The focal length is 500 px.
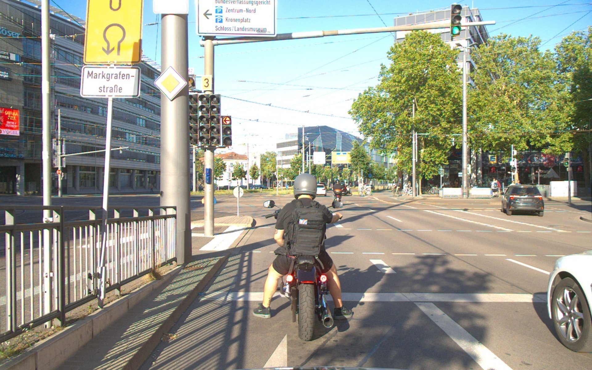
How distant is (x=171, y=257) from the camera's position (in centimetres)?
801

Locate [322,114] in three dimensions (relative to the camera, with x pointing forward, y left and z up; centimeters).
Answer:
(3093, -132, 398)

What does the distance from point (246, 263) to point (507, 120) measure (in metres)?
56.9

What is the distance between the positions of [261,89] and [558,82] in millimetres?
56110

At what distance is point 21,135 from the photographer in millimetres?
66050

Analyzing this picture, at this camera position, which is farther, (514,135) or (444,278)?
(514,135)

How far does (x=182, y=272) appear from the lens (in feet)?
25.7

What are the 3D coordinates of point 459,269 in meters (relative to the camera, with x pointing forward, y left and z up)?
(9.10, -2.90, -1.51)

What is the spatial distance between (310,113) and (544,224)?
14946 millimetres

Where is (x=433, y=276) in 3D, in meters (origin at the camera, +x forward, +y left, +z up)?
(8.49, -2.26, -1.54)

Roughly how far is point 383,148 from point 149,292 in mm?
65347

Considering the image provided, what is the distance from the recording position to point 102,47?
522 cm

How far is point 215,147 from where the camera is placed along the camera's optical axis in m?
14.0

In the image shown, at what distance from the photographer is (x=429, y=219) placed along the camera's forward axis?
21674mm

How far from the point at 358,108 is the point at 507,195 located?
42365 mm

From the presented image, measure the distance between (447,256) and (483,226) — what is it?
857 cm

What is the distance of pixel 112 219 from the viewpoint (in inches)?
829

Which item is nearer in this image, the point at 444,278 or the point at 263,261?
the point at 444,278

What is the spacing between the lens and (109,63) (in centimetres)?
542

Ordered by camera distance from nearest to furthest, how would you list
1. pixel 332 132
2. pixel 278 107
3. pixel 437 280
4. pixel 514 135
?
pixel 437 280 < pixel 278 107 < pixel 332 132 < pixel 514 135

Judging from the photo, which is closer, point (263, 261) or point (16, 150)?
point (263, 261)

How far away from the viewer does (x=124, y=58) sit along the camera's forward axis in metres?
5.18

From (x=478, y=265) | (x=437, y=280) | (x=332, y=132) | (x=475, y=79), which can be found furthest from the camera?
(x=475, y=79)
